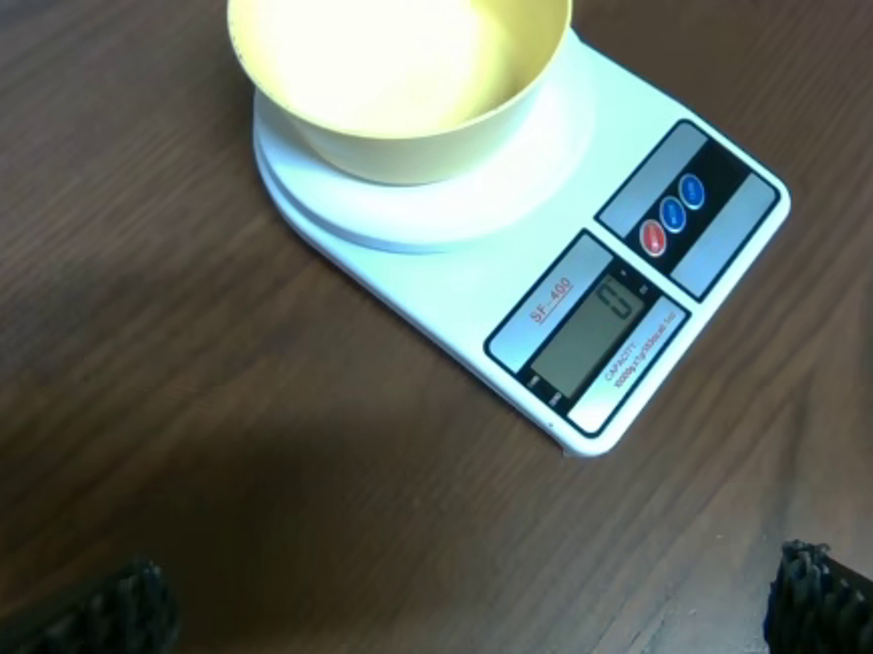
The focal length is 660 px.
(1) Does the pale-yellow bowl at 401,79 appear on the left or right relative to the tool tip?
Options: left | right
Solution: left
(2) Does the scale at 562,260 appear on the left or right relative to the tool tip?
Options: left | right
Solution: right
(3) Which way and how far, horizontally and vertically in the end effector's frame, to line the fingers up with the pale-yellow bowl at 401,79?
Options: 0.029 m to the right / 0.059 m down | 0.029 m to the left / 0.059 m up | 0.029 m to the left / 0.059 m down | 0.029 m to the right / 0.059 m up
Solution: 0.029 m to the left / 0.059 m up
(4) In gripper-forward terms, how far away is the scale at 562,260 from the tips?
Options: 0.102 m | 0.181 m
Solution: 0.181 m
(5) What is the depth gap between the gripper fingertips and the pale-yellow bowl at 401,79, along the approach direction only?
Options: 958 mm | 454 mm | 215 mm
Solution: 215 mm
